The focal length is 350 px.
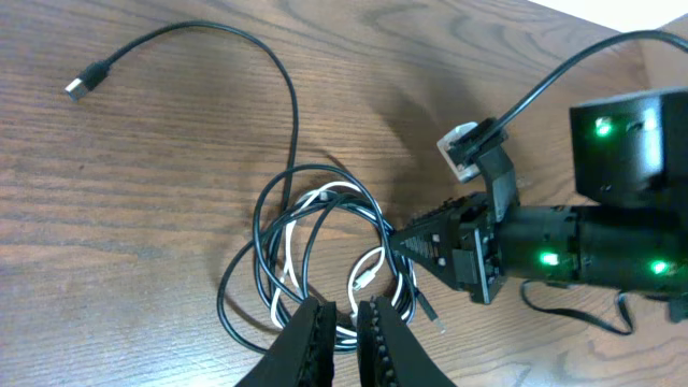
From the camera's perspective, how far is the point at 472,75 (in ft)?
1.543

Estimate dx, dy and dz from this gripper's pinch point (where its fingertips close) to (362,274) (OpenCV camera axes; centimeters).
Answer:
(1.7, 4.4, 24.4)

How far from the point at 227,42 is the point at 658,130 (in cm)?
32.7

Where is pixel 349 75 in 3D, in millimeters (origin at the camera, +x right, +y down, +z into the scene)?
(4, -127, 376)

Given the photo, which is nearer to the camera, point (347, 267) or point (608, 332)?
point (347, 267)

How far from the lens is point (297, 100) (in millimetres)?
342

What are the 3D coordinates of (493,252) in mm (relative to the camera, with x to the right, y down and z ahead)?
(109, 43, 258)

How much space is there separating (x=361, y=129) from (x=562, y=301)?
1.191ft

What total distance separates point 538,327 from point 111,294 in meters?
0.463

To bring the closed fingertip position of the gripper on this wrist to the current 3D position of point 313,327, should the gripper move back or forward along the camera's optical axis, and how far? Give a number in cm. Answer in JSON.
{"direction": "back", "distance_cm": 1.7}

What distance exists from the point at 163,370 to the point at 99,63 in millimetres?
235

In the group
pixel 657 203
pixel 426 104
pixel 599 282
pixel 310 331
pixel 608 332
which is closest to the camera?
pixel 310 331

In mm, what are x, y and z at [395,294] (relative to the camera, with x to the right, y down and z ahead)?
(49, 100, 349)

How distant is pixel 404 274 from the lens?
0.344 metres

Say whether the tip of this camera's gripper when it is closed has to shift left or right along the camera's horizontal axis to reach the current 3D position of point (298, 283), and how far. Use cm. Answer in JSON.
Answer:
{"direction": "left", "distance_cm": 4.2}

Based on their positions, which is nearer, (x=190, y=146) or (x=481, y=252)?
(x=481, y=252)

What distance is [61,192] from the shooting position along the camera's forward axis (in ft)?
0.797

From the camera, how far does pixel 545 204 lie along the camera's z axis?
48.9cm

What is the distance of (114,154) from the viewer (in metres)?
0.263

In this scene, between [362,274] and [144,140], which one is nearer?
[144,140]

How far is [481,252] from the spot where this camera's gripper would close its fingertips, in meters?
0.179

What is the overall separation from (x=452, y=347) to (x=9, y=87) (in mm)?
442

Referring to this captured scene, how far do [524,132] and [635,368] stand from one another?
1.281 feet

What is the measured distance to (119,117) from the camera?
0.268 meters

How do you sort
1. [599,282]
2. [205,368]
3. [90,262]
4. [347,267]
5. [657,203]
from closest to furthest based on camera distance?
1. [657,203]
2. [599,282]
3. [90,262]
4. [205,368]
5. [347,267]

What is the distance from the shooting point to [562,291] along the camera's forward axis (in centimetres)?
47.2

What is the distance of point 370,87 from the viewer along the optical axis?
387mm
